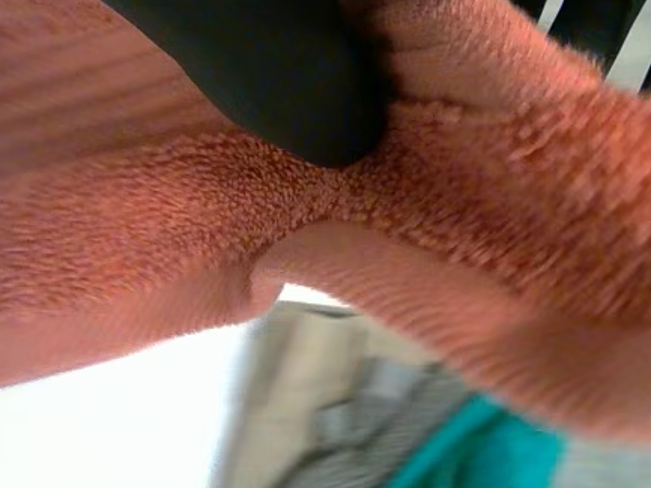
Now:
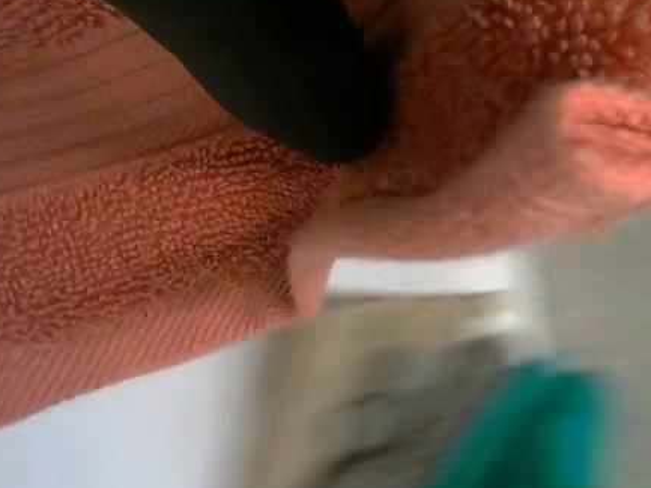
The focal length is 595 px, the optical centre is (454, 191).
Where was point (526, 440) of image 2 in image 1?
[477, 449]
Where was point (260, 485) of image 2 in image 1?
[237, 471]
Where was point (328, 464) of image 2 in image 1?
[298, 457]
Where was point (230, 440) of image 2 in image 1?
[213, 430]
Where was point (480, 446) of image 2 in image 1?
[434, 451]
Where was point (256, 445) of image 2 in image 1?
[236, 435]
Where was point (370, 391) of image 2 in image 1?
[342, 394]
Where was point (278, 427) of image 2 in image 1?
[257, 421]
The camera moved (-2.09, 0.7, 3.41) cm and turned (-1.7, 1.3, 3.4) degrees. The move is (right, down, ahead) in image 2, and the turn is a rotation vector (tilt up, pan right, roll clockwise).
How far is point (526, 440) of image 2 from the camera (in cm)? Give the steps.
Same point in image 1: (477, 449)
Lens distortion: small
With the camera's turn undone = (477, 449) rotated by (1.7, -1.3, -3.4) degrees = (478, 427)
Shift in x = 478 - 526 = -48 px
Pixels from centre = 478 - 454 = 24 px
Depth = (focal length * move right - pixels from centre * move ahead) / shift = (595 * (-2.09) - 24 * 3.41) / (-48) = (-1243.55 - 81.84) / (-48) = -1325.39 / (-48) = 27.6 cm
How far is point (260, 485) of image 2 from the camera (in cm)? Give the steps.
Same point in image 1: (237, 471)
Lens distortion: small
With the camera's turn undone = (237, 471) rotated by (1.7, -1.3, -3.4) degrees = (241, 465)
Shift in y = 465 - 485 = -20 px
Pixels from centre = 465 - 191 = 274 px
Depth = (focal length * move down - pixels from centre * move ahead) / shift = (595 * 0.7 - 274 * 3.41) / (-20) = (416.5 - 934.34) / (-20) = -517.84 / (-20) = 25.9 cm
